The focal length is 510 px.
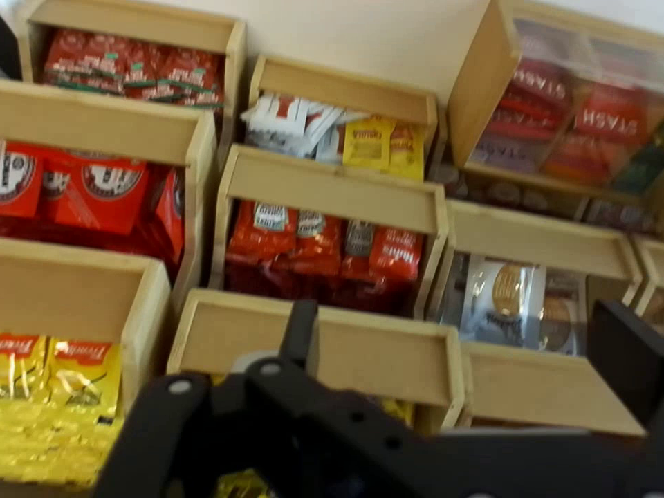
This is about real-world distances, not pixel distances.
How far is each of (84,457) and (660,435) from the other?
30.2 centimetres

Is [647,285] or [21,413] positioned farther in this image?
[647,285]

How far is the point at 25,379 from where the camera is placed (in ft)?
0.850

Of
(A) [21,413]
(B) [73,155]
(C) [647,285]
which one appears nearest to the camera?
(A) [21,413]

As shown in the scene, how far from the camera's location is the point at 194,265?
35.2cm

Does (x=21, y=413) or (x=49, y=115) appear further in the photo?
(x=49, y=115)

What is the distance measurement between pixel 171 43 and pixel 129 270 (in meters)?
0.224

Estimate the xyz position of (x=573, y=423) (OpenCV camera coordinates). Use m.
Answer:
(0.149, 0.108, 0.305)

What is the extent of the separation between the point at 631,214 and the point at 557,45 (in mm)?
164

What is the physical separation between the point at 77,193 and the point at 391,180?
8.56 inches

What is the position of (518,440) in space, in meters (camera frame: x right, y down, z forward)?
(0.035, 0.036, 0.093)

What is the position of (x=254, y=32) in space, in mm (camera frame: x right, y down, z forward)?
(-66, -189, 447)

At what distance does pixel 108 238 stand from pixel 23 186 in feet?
0.214

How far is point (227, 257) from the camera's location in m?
0.375

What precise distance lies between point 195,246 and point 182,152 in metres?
0.063

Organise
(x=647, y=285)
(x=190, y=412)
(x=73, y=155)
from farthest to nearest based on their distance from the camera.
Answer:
(x=647, y=285)
(x=73, y=155)
(x=190, y=412)

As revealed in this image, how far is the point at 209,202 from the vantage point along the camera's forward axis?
0.368 metres

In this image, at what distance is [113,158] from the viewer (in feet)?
1.117

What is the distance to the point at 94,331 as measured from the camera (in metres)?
0.253

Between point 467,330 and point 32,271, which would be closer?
point 32,271

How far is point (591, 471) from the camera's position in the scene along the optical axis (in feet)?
0.275

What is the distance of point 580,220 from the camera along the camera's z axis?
1.484 feet

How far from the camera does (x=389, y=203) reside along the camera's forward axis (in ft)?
1.230
